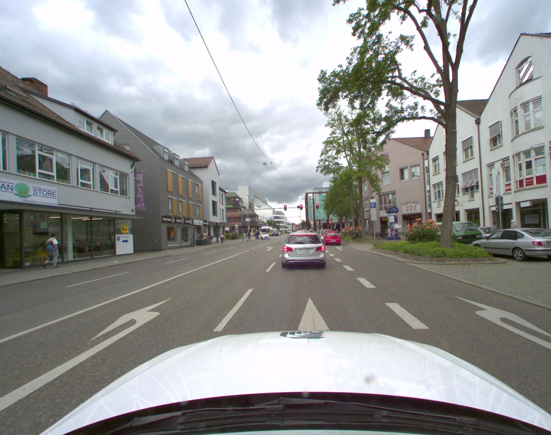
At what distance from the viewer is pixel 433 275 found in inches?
327

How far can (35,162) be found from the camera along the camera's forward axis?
1553 cm

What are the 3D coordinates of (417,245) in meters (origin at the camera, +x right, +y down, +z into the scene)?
(7.27, 1.42, 13.02)

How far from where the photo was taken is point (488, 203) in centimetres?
2363

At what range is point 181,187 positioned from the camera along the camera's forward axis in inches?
1264

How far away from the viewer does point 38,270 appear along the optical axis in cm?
1373

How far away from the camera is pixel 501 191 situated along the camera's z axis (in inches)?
869

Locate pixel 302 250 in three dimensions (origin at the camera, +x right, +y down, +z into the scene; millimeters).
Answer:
(1080, 1289, 10287)

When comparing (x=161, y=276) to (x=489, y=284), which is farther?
(x=161, y=276)

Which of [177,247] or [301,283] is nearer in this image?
[301,283]

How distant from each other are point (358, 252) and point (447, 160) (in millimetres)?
8495

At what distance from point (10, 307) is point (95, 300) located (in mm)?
1680

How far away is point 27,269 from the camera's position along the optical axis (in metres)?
14.6

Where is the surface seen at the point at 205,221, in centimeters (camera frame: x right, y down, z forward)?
(-971, 68, 3896)

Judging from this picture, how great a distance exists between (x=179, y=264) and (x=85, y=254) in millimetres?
11677

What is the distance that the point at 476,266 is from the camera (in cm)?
967

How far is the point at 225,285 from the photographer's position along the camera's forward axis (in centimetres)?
757

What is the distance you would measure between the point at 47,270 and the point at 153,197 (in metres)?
14.1

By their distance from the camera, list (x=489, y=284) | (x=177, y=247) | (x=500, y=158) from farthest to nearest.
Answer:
(x=177, y=247)
(x=500, y=158)
(x=489, y=284)

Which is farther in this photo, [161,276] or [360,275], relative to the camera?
[161,276]

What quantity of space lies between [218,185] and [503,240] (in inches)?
1593

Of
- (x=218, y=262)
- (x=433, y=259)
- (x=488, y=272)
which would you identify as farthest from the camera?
(x=218, y=262)

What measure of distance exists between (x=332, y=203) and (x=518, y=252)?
29.1 meters
